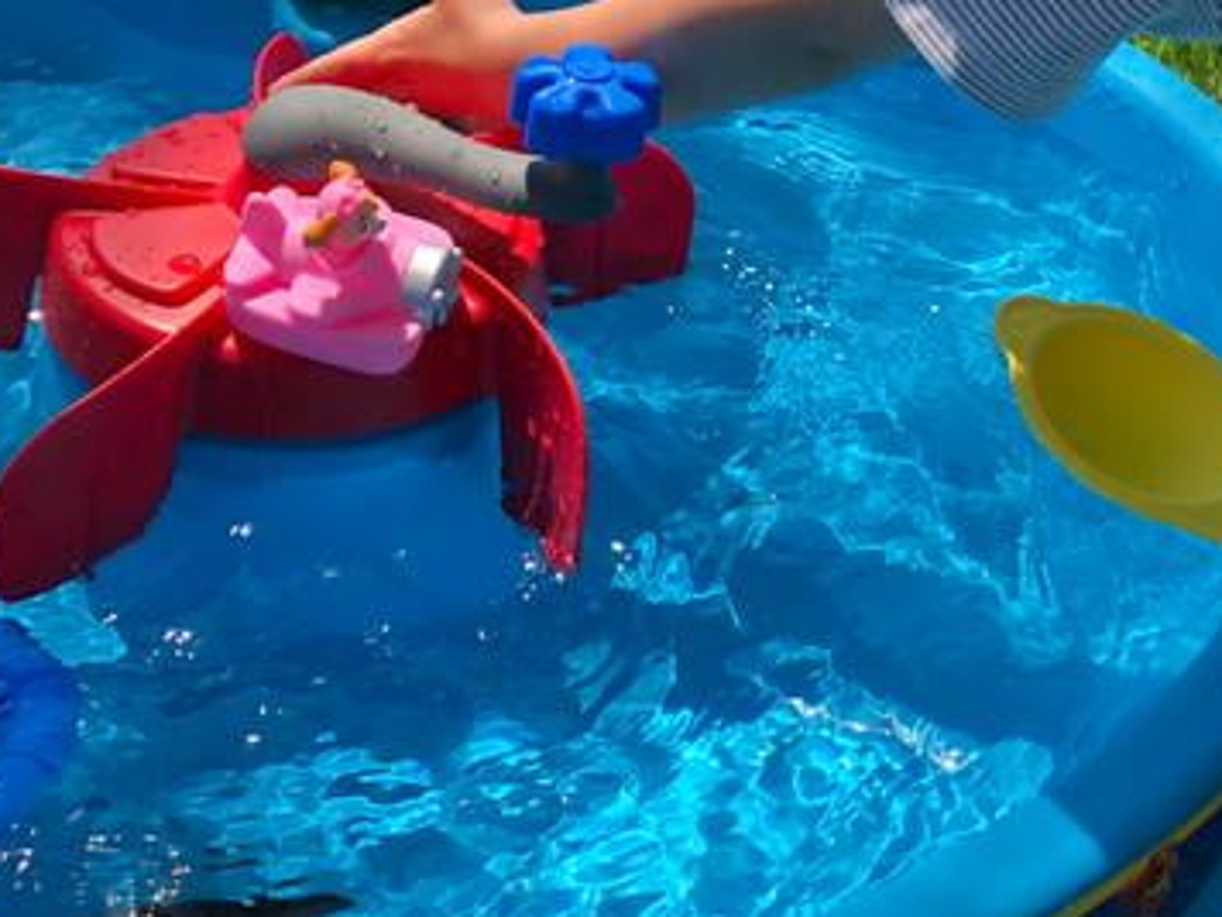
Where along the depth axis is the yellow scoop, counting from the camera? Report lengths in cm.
124
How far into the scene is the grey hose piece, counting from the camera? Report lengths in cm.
131
